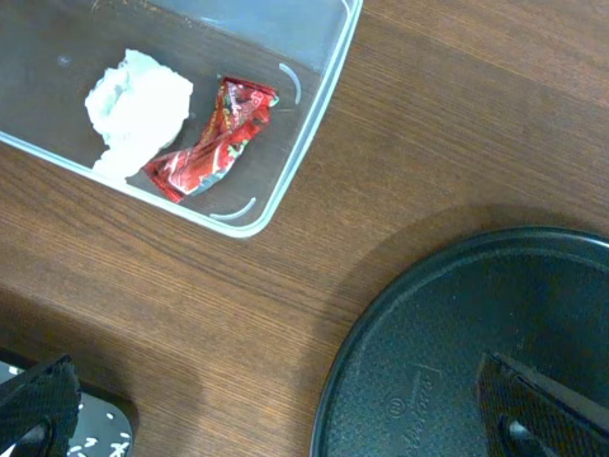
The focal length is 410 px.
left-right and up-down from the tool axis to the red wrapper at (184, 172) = 6.9 centimeters left; 2.1 centimeters down.
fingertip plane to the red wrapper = 21.4 centimeters.
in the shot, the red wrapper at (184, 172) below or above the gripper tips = Above.
